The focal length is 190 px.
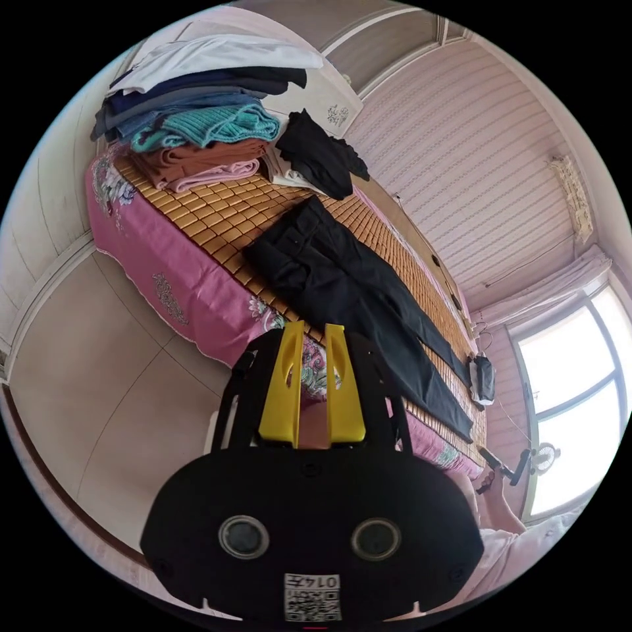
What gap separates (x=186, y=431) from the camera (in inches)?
18.94

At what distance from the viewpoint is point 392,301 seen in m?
0.44

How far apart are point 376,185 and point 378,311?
5.161 feet

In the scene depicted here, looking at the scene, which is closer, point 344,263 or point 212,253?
point 212,253

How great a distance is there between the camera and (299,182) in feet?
1.37

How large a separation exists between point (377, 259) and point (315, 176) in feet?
0.95

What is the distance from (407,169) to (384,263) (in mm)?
1650

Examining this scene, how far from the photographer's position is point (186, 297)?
25.0cm

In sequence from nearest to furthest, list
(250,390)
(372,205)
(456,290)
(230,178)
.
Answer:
(250,390)
(230,178)
(372,205)
(456,290)

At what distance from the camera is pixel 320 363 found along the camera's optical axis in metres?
0.29

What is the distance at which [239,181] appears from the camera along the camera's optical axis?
33.3 cm

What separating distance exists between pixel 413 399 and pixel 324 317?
299 mm

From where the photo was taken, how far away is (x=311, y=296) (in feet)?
0.92

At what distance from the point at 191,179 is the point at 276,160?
23.9 cm

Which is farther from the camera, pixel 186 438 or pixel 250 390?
pixel 186 438

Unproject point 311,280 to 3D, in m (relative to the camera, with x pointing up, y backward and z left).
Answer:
(0.066, -0.285, 0.010)

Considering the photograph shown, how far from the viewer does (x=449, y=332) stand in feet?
2.73

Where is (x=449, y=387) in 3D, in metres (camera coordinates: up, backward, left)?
(-0.243, -0.573, -0.499)

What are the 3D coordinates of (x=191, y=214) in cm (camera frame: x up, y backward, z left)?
(18.1, -23.6, 21.0)

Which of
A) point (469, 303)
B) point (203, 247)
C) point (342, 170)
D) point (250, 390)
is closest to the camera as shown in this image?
point (250, 390)

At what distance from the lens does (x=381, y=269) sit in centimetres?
50.2

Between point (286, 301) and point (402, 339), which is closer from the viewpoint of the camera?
point (286, 301)

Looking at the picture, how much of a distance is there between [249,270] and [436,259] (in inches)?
63.77
